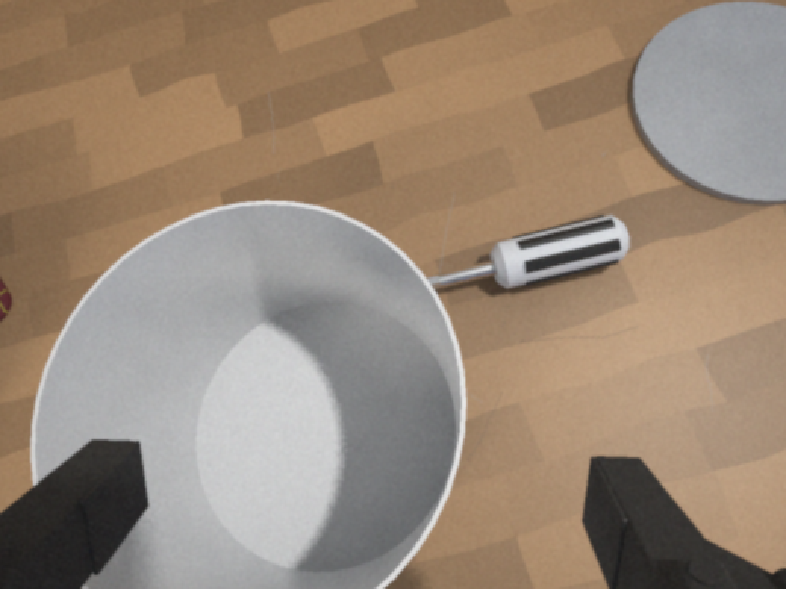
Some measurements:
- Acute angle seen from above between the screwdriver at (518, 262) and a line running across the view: 12 deg
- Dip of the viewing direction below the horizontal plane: 71 deg
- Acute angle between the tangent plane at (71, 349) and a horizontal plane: 89 deg
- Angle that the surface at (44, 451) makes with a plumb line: 1 deg
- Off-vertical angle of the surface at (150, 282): 1 deg
